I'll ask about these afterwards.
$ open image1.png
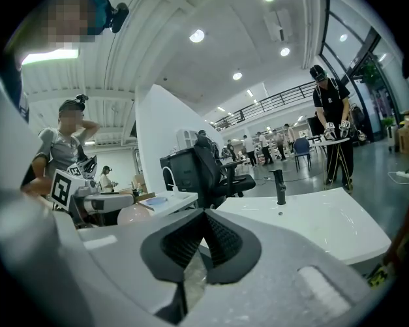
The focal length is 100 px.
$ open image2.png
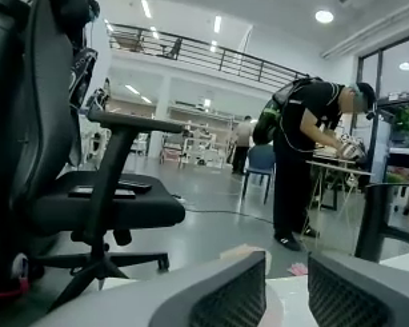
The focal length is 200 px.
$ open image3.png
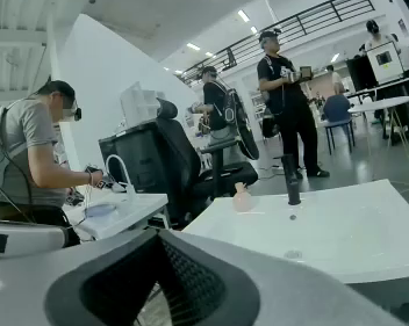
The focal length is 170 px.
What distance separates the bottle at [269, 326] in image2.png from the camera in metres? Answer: roughly 0.18 m
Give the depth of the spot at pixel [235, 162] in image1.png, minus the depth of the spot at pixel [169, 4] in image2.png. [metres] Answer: -4.25 m
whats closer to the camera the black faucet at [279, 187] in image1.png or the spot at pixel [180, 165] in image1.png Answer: the black faucet at [279, 187] in image1.png
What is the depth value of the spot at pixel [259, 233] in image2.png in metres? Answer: roughly 1.54 m
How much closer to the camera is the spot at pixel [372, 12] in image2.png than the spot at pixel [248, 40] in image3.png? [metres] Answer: 1.93 m
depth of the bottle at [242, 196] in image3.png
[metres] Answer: roughly 0.69 m
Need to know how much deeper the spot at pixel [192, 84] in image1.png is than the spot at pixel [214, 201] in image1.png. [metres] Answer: roughly 3.09 m
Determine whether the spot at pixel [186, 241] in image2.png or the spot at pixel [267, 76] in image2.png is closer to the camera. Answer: the spot at pixel [186, 241] in image2.png
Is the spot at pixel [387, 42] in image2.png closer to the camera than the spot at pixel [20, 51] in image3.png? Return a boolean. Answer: false
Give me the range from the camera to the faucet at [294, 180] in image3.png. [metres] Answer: roughly 0.53 m
